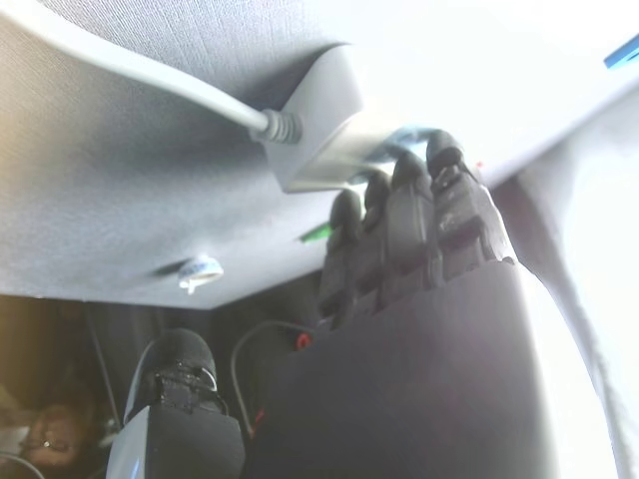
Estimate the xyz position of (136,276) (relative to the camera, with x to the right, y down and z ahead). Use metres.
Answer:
(-0.194, 0.021, 0.309)

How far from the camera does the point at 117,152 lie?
0.453 feet

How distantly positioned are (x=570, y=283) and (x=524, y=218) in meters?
0.145

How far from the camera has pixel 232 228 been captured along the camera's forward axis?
0.285m

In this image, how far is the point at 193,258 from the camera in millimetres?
324

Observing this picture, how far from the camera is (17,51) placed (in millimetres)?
84

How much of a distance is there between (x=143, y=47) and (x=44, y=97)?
0.036m

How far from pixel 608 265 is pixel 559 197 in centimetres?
13.5

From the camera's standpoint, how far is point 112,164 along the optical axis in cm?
14.4

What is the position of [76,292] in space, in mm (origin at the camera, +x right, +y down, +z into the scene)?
(-232, 33, 284)

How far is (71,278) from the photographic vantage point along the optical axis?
0.251 m

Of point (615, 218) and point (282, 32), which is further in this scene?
point (615, 218)

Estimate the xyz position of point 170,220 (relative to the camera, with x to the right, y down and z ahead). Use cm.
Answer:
(-11.6, -2.4, 22.3)

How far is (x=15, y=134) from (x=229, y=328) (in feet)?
2.178

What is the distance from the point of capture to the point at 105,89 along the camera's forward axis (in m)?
0.107

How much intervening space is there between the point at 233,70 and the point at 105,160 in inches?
2.74

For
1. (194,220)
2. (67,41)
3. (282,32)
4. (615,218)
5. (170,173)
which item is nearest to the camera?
(67,41)

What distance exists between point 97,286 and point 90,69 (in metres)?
0.254

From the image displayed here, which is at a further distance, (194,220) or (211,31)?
(194,220)

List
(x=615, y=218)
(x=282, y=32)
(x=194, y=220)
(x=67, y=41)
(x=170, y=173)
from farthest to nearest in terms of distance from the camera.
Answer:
1. (x=615, y=218)
2. (x=194, y=220)
3. (x=170, y=173)
4. (x=282, y=32)
5. (x=67, y=41)

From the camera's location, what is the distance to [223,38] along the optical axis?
107mm

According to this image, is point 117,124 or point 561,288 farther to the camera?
point 561,288

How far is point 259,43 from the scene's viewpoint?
0.376 ft
